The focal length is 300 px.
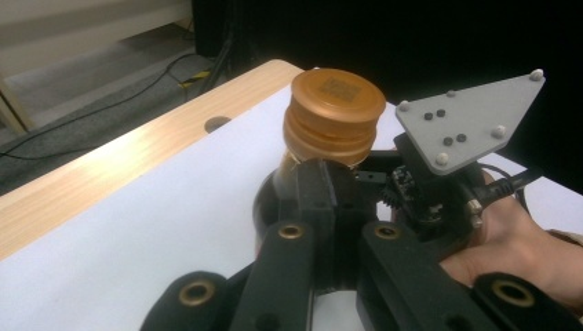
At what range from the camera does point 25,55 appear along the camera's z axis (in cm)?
114.8

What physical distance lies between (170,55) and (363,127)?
200.8cm

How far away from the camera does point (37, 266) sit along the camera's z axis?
290 millimetres

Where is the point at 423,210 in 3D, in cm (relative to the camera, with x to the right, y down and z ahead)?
(8.0, 2.7, 18.1)

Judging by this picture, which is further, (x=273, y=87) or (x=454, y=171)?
(x=273, y=87)

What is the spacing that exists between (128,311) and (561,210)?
1.875 feet

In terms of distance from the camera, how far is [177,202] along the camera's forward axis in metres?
0.359

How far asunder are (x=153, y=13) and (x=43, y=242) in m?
1.535

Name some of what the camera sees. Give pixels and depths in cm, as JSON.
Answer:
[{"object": "cap", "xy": [336, 115], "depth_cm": 10.9}]

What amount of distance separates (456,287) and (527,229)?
17.9cm

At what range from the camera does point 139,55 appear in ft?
5.870

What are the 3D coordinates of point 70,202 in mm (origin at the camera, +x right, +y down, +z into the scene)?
(-269, 45, 363)

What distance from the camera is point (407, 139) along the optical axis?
174 millimetres

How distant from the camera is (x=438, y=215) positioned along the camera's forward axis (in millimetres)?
178

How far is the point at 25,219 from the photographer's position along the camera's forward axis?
13.38 inches

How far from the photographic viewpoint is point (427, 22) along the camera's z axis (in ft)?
2.435

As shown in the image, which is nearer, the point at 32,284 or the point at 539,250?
the point at 539,250

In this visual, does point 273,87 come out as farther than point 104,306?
Yes
